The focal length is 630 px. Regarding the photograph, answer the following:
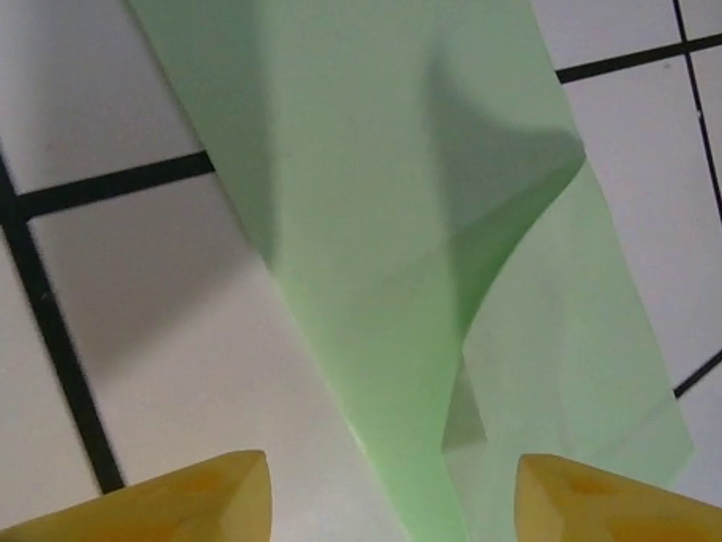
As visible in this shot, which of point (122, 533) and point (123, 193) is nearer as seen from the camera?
point (122, 533)

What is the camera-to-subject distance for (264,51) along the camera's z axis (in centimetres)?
11.7

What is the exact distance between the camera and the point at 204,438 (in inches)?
4.27

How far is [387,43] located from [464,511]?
10.4 centimetres

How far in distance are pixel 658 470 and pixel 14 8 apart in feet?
0.627

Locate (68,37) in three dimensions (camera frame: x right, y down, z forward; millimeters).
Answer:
(-46, -37, 99)

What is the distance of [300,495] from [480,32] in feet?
0.363

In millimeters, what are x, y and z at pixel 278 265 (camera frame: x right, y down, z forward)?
(-15, -1, 117)

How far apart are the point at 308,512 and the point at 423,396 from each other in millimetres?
34

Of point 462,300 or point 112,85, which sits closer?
point 112,85

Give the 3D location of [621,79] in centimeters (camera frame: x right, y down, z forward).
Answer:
(7.6, -5.6, 17.7)

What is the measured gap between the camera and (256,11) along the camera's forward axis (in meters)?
0.116

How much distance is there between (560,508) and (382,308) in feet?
0.205

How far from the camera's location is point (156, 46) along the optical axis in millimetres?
106

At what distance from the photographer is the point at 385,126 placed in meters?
0.131

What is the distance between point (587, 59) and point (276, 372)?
12.2 cm

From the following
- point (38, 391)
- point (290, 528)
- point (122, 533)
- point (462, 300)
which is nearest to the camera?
point (122, 533)

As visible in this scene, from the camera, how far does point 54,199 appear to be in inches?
3.81

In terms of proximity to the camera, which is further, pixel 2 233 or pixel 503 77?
pixel 503 77

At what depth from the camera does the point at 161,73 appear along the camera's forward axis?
0.106 meters

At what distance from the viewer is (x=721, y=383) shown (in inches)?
7.91

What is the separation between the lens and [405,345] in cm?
13.2

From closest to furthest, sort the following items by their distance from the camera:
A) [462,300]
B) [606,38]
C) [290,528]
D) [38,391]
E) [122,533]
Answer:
[122,533], [38,391], [290,528], [462,300], [606,38]
